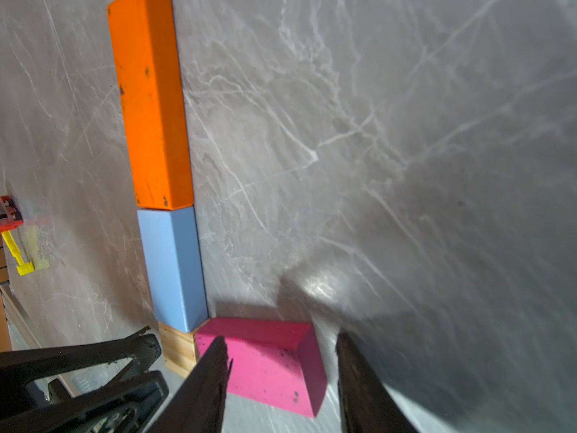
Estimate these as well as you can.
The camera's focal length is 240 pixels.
Q: What is the Euclidean distance between the point at 399,32 and the pink block at pixel 265,359, in inches?
A: 4.6 in
Q: What is the Euclidean distance between the point at 262,314 and the point at 549,406, in inches?
A: 3.8 in
Q: What is the Euclidean distance between the point at 255,394 and the point at 0,298, in inches?
A: 23.3 in
Q: What is the Euclidean distance between the point at 512,271 and the point at 32,294, in inches?
A: 18.8 in
Q: What is the distance between the camera and the pink block at pixel 265,359, in inches?
A: 4.0 in
Q: What's the camera depth reading for the point at 255,394, in inches?
A: 4.2 in
Q: Where along the depth axis is the point at 32,294, counting from the camera, in inches?
A: 12.4 in
